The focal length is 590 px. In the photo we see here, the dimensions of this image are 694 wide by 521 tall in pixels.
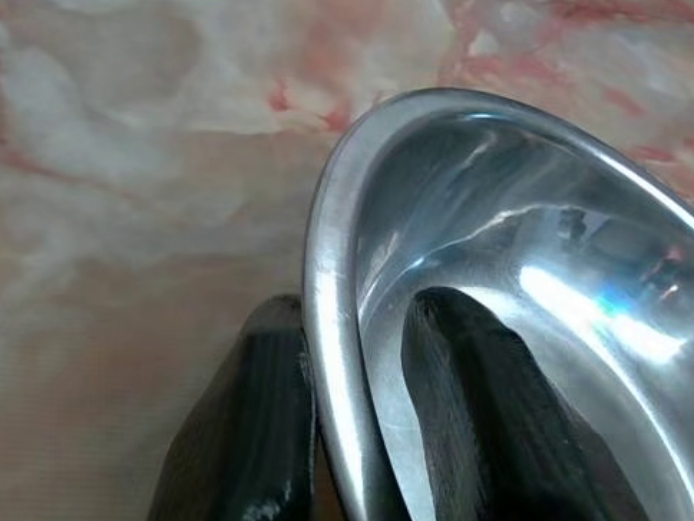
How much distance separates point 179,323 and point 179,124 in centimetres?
7.6

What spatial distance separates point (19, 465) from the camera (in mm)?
116

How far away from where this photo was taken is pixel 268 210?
0.594 feet

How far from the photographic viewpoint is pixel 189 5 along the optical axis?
0.759ft

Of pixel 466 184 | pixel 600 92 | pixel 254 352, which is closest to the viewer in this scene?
pixel 254 352

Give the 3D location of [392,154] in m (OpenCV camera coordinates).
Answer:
(0.009, -0.022, 0.120)

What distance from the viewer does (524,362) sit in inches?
2.87

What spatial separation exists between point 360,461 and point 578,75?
0.982 feet

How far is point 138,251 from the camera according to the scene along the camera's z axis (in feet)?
0.51

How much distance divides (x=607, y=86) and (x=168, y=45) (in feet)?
0.76

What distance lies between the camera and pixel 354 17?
0.886 feet

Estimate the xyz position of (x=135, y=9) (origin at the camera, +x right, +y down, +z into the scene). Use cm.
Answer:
(-8.0, -9.5, 21.8)

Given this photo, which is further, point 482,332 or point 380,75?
point 380,75

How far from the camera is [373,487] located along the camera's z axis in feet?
0.23

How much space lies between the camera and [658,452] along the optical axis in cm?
17.3

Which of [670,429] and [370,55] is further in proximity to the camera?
[370,55]

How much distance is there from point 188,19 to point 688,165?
0.25 meters

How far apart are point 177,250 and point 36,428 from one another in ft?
0.19

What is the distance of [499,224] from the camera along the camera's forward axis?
0.568ft

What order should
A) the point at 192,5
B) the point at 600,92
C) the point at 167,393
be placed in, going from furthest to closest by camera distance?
the point at 600,92, the point at 192,5, the point at 167,393

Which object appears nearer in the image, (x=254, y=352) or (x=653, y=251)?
(x=254, y=352)

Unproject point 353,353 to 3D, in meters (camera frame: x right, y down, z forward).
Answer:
(0.001, 0.013, 0.083)

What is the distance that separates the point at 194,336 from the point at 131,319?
0.64 inches
